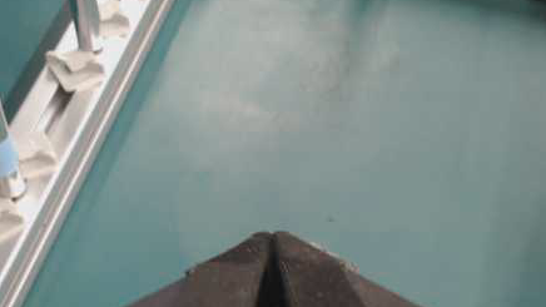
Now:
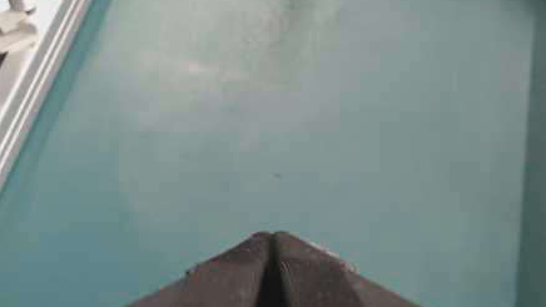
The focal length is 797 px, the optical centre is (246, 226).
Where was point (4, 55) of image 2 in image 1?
[71, 94]
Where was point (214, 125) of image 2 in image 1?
[270, 168]
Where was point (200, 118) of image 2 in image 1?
[257, 160]
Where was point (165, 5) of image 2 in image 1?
[225, 47]
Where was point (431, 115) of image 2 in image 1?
[483, 166]
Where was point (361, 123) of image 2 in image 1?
[414, 171]
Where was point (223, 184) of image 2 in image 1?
[278, 227]
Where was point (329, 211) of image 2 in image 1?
[382, 258]
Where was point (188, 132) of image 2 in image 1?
[245, 173]
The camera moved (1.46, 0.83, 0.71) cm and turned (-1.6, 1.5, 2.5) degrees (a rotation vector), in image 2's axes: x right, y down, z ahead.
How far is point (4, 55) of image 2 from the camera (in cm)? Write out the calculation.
Match in image 1: (71, 94)
Lens distortion: small
Corrected for the turn = (71, 94) rotated by (1.6, -1.5, -2.5) degrees = (42, 78)
Shift in x = 42 − 4 = 38 px
Pixels from centre = 42 − 246 = -204 px
Depth = (focal length × move right − pixels from centre × move ahead) / shift = (797 × 1.46 − (-204) × 0.71) / 38 = (1163.62 − (-144.84)) / 38 = 1308.46 / 38 = 34.4 cm
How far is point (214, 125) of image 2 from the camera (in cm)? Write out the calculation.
Match in image 1: (270, 168)
Lens distortion: small
Corrected for the turn = (270, 168) rotated by (1.6, -1.5, -2.5) degrees = (246, 145)
Shift in x = 246 − 214 = 32 px
Pixels from centre = 246 − 246 = 0 px
Depth = (focal length × move right − pixels from centre × move ahead) / shift = (797 × 1.46 − 0 × 0.71) / 32 = (1163.62 − 0) / 32 = 1163.62 / 32 = 36.4 cm
